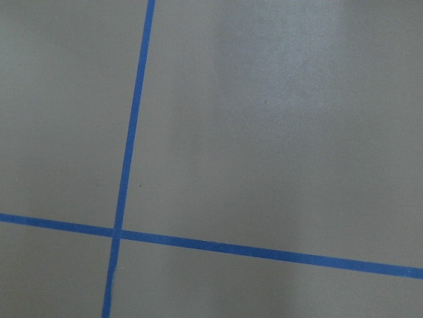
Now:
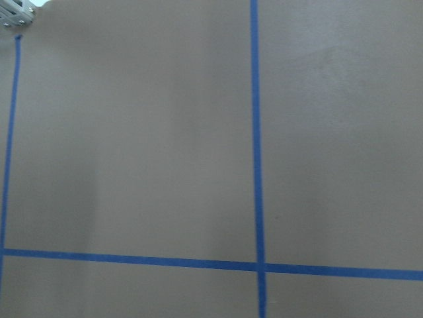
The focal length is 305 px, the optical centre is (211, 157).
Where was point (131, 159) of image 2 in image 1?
[9, 112]
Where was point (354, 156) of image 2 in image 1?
[222, 133]
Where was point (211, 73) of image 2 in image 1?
[103, 33]
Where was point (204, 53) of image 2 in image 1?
[99, 12]
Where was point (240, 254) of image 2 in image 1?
[99, 218]
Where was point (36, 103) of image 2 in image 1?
out of view
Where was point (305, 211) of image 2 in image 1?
[167, 182]
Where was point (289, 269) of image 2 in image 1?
[143, 238]
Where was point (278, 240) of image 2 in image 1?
[137, 209]
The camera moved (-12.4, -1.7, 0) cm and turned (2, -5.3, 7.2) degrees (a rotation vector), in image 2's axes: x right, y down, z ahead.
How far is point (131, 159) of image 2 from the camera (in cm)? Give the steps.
Match in image 1: (9, 112)
Lens distortion: small
With the camera's turn undone = (9, 112) rotated by (-2, 5.3, -7.2) degrees = (45, 147)
Shift in x = 45 - 131 = -86 px
Pixels from centre = 45 - 211 = -166 px
Depth = (focal length · move right - pixels from centre · move ahead) / shift = (305 · (-12.4) - (-166) · 0) / (-86) = (-3782 - 0) / (-86) = -3782 / (-86) = 44.0 cm
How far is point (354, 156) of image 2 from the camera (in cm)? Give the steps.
Match in image 1: (222, 133)
Lens distortion: small
With the camera's turn undone = (222, 133) rotated by (-2, 5.3, -7.2) degrees = (248, 141)
Shift in x = 248 - 354 = -106 px
Pixels from centre = 248 - 211 = 37 px
Depth = (focal length · move right - pixels from centre · move ahead) / shift = (305 · (-12.4) - 37 · 0) / (-106) = (-3782 - 0) / (-106) = -3782 / (-106) = 35.7 cm
